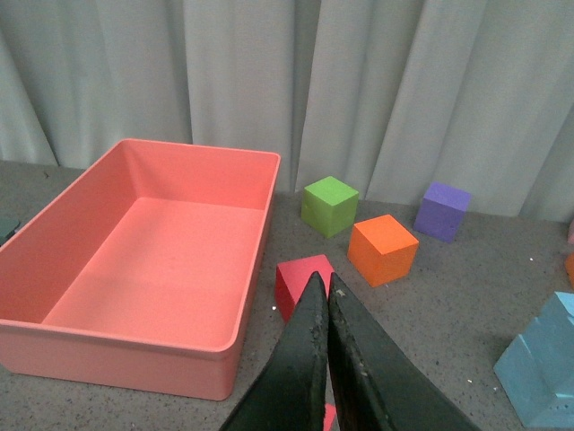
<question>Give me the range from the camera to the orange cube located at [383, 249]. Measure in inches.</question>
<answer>~17.3 in</answer>
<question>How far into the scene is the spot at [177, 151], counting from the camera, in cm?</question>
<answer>~54.6 cm</answer>
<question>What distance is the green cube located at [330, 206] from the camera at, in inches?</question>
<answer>~20.4 in</answer>
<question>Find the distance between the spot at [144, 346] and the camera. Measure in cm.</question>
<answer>~27.4 cm</answer>
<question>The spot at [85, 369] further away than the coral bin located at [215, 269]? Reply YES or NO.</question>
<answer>NO</answer>
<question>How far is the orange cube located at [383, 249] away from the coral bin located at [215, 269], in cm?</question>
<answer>~21.9 cm</answer>
